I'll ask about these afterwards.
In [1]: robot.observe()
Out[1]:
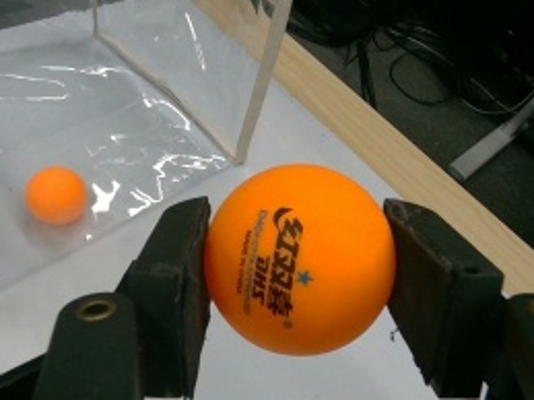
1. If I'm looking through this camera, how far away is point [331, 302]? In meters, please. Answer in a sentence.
The distance from the camera to point [331, 302] is 0.069 metres.
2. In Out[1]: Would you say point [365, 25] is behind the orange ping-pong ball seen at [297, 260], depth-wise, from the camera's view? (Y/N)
Y
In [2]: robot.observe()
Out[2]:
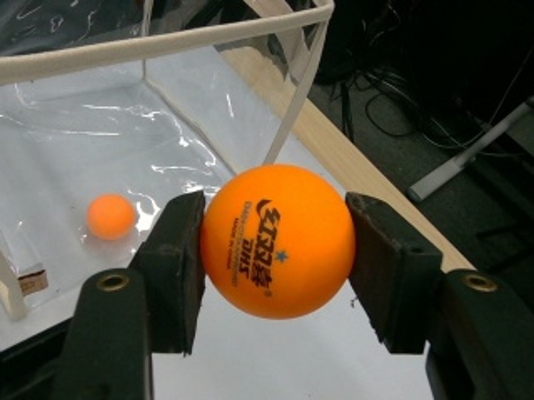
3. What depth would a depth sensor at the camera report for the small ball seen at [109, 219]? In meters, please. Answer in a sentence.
The small ball seen at [109, 219] has a depth from the camera of 0.292 metres.
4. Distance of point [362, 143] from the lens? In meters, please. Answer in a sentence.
Measured from the camera, point [362, 143] is 1.546 metres away.
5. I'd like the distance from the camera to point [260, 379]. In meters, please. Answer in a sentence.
The camera is separated from point [260, 379] by 0.299 metres.
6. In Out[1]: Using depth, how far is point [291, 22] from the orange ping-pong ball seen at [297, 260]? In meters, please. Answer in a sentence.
Between point [291, 22] and the orange ping-pong ball seen at [297, 260], the distance is 1.738 metres.
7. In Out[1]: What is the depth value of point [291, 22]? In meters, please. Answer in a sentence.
Seen from the camera, point [291, 22] lies at a depth of 1.670 metres.
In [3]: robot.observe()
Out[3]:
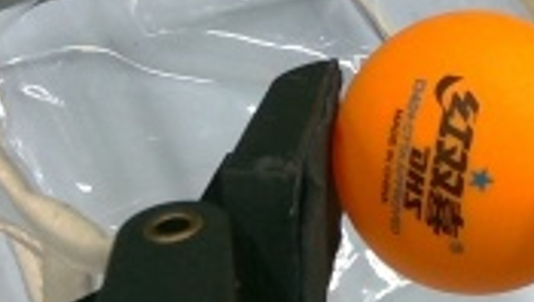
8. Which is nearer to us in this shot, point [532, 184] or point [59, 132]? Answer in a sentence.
Weighing point [532, 184] against point [59, 132] for camera distance, the nearer is point [532, 184].
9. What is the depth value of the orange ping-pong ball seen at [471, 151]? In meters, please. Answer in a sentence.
The estimated depth of the orange ping-pong ball seen at [471, 151] from the camera is 0.065 metres.
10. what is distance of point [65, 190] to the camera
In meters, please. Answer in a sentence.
Point [65, 190] is at a depth of 0.365 metres.
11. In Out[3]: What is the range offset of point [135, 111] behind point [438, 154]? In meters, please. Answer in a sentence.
Compared with point [438, 154], point [135, 111] is farther from the lens by 0.322 metres.
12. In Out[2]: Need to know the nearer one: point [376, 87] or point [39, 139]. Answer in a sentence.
Comparing point [376, 87] with point [39, 139], the nearer to the camera is point [39, 139].
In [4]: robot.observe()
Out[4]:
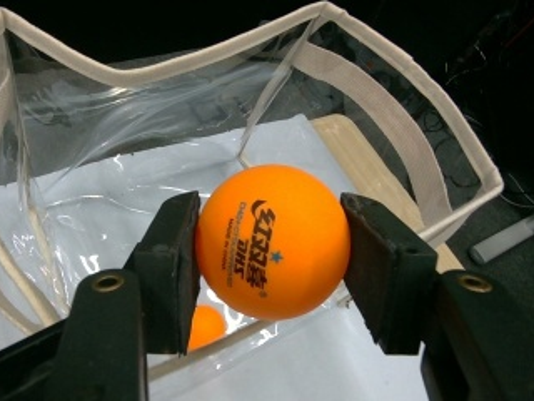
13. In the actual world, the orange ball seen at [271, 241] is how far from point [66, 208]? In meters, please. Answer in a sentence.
The vector from the orange ball seen at [271, 241] to point [66, 208] has a length of 0.330 metres.
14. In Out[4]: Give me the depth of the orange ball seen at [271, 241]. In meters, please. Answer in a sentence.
Relative to the camera, the orange ball seen at [271, 241] sits at a depth of 0.067 metres.
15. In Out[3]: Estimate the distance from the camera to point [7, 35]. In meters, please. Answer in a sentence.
Point [7, 35] sits 0.396 metres from the camera.
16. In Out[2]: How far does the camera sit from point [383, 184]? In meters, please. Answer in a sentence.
The z-distance from the camera to point [383, 184] is 0.509 metres.
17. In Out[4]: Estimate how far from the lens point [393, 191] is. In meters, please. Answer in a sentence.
The z-distance from the camera to point [393, 191] is 0.514 metres.
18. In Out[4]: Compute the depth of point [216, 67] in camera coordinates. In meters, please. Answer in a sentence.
The z-distance from the camera to point [216, 67] is 0.250 metres.
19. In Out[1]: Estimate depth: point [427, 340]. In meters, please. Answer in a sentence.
The distance between the camera and point [427, 340] comes out to 0.072 metres.
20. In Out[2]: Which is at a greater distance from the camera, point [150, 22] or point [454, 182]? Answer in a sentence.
Looking at point [150, 22] and point [454, 182], the one further back is point [454, 182].
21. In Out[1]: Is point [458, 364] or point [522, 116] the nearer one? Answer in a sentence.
Looking at point [458, 364] and point [522, 116], what sits nearer the lens is point [458, 364].
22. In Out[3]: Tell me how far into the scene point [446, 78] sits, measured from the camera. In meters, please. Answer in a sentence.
The depth of point [446, 78] is 0.068 metres.
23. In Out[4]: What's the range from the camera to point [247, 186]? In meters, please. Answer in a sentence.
From the lens, point [247, 186] is about 0.074 metres away.
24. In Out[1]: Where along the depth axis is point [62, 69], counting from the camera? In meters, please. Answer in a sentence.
The picture puts point [62, 69] at a depth of 0.403 metres.
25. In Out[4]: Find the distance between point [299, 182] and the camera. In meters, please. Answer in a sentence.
The estimated depth of point [299, 182] from the camera is 0.076 metres.
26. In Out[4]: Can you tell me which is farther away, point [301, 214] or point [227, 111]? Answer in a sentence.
Comparing point [227, 111] and point [301, 214], the more distant object is point [227, 111].
